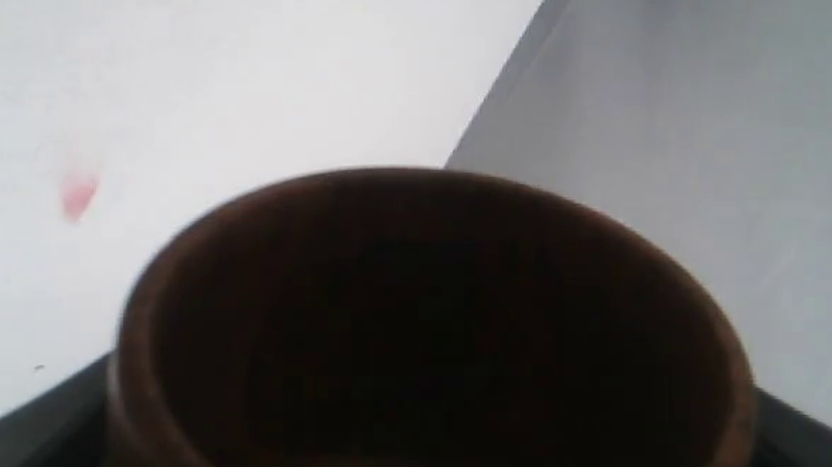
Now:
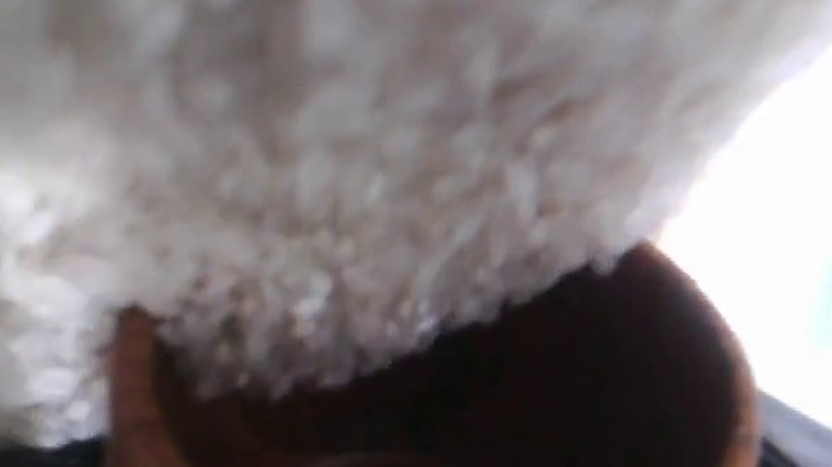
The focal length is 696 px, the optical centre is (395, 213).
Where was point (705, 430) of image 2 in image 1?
on the gripper
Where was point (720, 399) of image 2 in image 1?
on the gripper
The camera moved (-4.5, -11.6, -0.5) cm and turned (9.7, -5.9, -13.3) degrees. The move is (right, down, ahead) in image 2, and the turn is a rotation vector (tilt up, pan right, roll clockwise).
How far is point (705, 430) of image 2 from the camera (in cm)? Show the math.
Match in image 1: it moves with the camera, so can't triangulate
Depth by eye ≈ 8.9 cm
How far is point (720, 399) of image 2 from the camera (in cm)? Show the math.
Match in image 1: it moves with the camera, so can't triangulate
Depth by eye ≈ 8.6 cm
